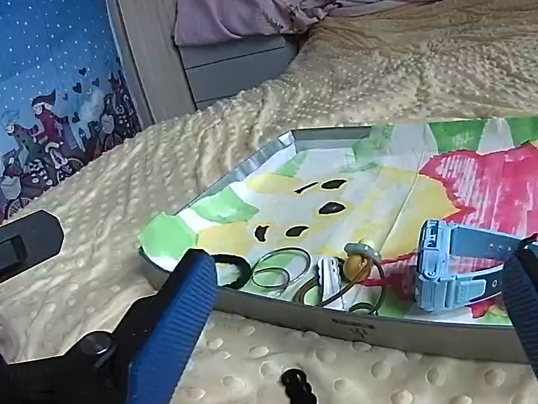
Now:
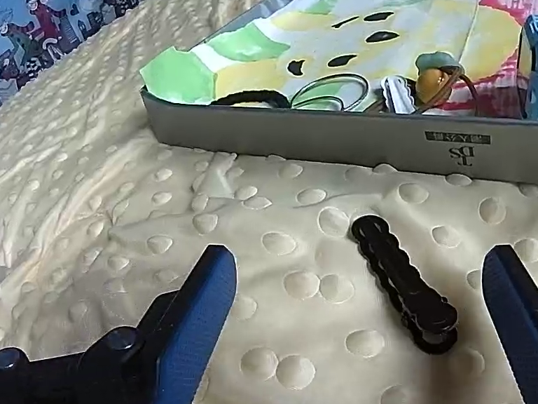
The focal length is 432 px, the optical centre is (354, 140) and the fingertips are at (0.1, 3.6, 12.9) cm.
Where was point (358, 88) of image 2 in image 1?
[303, 262]
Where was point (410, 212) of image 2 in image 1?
[321, 369]
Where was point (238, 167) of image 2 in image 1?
[211, 321]
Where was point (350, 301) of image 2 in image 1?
out of view
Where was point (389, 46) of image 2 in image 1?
[335, 220]
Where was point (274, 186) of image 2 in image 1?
[234, 341]
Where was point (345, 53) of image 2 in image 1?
[299, 223]
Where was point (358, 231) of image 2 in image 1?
[285, 379]
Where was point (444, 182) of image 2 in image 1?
[350, 347]
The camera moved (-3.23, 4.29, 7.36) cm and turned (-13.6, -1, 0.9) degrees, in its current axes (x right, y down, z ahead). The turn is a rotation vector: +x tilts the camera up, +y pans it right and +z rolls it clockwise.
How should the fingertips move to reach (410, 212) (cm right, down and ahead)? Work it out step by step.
Match in image 1: (321, 369)
Lens distortion: too large to triangulate
Depth by eye: about 15.5 cm
Right of the camera = (x - centre x) * depth / focal length = (410 - 354) * 15.5 / 432 = 2.0 cm
Down from the camera = (y - centre y) * depth / focal length = (212 - 140) * 15.5 / 432 = 2.6 cm
Offset = (right, down, depth) - fingertips = (2.0, 2.6, 15.5) - (0.1, 3.6, 12.9) = (1.9, -1.0, 2.6) cm
If I closed now, would that point be between the fingertips? no
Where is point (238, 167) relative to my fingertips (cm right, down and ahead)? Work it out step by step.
Match in image 1: (211, 321)
Lens distortion: too large to triangulate
Depth by eye: about 19.4 cm
Right of the camera: about -5.4 cm
Down from the camera: about 1.2 cm
Offset = (right, down, depth) - fingertips = (-5.4, 1.2, 19.4) - (0.1, 3.6, 12.9) = (-5.5, -2.4, 6.5) cm
If I closed now, would that point be between the fingertips? no
